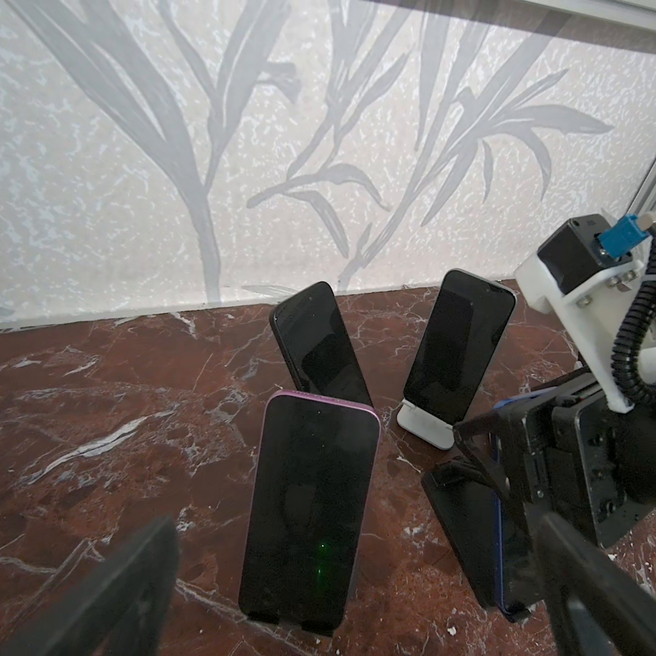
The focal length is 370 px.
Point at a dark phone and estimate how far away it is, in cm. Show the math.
Pixel: (474, 306)
Edge pixels: (428, 411), (484, 279)
Span in pixels = √((484 - 428)² + (411 - 279)²) = 143 px
Actual span ≈ 14.3 cm
Distance = focal length × actual span / span in pixels = 370 × 14.3 / 143 = 37.0 cm
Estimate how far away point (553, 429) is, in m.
0.186
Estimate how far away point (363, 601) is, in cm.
28.7
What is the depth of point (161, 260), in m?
0.501
